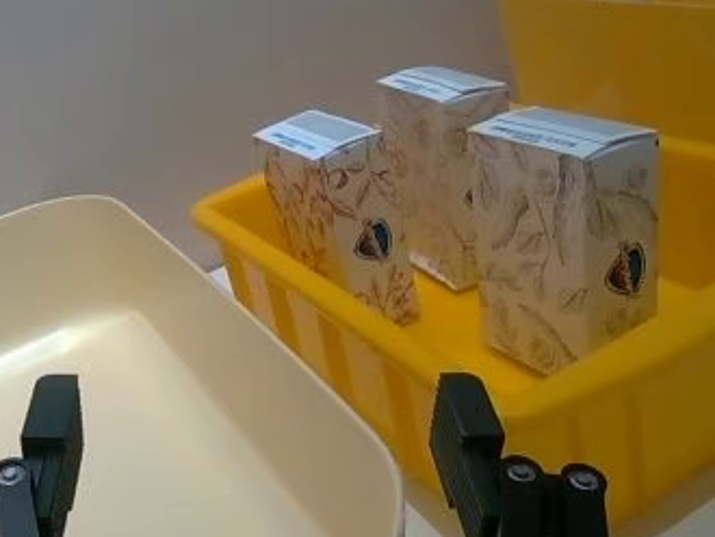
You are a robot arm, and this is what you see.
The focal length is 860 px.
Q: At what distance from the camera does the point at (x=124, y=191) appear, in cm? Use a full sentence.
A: Looking through the camera, the point at (x=124, y=191) is about 48.3 cm away.
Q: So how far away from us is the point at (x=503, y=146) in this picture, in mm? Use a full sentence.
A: Along the camera's viewing axis, the point at (x=503, y=146) is 331 mm out.
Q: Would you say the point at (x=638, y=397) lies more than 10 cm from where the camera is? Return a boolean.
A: true
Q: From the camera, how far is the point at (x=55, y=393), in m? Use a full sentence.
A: The camera sees the point at (x=55, y=393) at a depth of 0.171 m.
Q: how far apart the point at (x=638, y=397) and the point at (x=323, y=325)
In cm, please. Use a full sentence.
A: The Euclidean distance from the point at (x=638, y=397) to the point at (x=323, y=325) measures 12.0 cm.
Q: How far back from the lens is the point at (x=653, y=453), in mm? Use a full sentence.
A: The camera is separated from the point at (x=653, y=453) by 287 mm.
